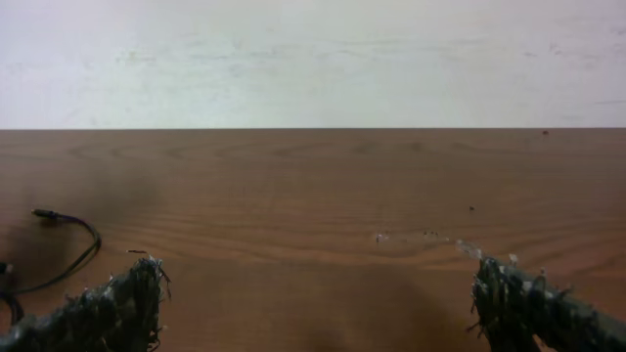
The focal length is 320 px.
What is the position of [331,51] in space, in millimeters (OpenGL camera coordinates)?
(35, 204, -523)

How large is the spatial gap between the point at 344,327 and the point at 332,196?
0.184 m

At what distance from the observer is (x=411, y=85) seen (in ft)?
1.745

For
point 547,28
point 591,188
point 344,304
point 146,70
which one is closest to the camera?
point 344,304

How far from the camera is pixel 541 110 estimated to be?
52.5 centimetres

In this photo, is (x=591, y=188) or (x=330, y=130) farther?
(x=330, y=130)

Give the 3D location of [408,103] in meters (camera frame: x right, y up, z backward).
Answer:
(0.169, 0.123, -0.546)

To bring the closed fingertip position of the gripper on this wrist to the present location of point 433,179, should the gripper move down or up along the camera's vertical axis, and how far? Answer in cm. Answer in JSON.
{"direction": "up", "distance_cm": 2.8}

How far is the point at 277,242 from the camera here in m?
0.344

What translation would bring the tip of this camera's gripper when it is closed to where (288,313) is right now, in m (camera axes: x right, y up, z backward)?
(-0.019, -0.083, -0.174)

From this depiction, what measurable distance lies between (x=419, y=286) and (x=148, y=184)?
39.0 cm

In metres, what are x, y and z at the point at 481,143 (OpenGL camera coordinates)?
(0.278, 0.051, -0.511)

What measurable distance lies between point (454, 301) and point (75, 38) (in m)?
0.721

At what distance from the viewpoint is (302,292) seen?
0.285 metres

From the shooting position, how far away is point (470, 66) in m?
0.505

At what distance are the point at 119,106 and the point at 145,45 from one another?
144mm

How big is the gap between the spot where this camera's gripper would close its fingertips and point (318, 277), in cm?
21.4

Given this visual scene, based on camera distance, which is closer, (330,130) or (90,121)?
(330,130)

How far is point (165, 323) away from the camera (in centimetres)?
26.8

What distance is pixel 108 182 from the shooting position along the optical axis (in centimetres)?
47.4

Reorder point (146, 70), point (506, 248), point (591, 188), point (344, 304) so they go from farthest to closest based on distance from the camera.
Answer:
1. point (146, 70)
2. point (591, 188)
3. point (506, 248)
4. point (344, 304)

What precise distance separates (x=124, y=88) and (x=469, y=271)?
0.648m

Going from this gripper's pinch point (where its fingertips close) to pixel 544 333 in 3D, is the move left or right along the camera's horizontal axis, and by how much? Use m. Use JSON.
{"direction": "right", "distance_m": 0.048}

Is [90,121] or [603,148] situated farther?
[90,121]

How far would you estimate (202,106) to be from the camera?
1.979ft

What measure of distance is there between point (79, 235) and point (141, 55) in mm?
350

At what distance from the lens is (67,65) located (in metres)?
0.600
